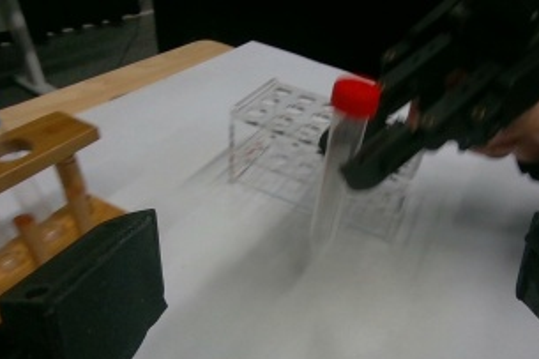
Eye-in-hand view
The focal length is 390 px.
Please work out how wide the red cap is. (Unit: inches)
Approx. 0.8 in.
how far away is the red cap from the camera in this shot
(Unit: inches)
Approx. 6.4 in.
